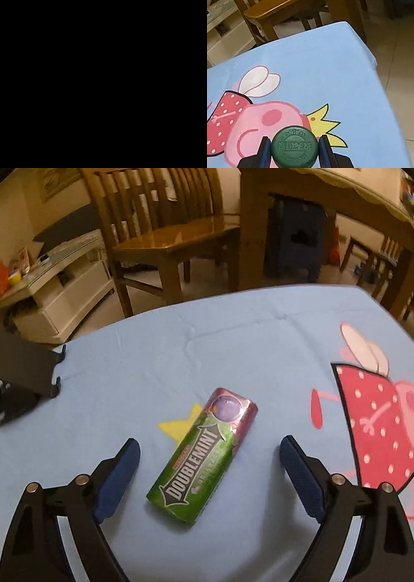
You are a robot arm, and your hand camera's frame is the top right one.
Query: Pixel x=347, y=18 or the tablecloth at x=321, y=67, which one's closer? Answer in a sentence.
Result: Of the tablecloth at x=321, y=67 and pixel x=347, y=18, nearest the camera position is the tablecloth at x=321, y=67.
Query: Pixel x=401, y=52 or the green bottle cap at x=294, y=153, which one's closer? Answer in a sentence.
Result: Of the green bottle cap at x=294, y=153 and pixel x=401, y=52, nearest the camera position is the green bottle cap at x=294, y=153.
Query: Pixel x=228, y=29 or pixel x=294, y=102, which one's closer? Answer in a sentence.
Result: Of pixel x=294, y=102 and pixel x=228, y=29, nearest the camera position is pixel x=294, y=102.
